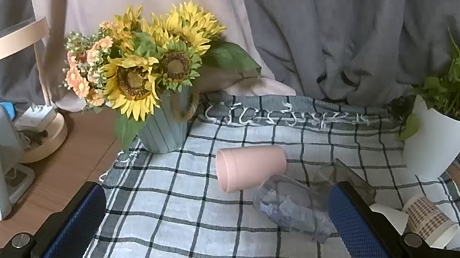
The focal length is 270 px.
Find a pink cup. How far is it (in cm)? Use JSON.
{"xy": [242, 168], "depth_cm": 40.6}
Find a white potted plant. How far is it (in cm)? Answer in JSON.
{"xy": [440, 122], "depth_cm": 34.1}
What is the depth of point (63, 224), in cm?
7.3
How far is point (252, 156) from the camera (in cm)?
42.0
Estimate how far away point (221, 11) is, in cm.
50.5
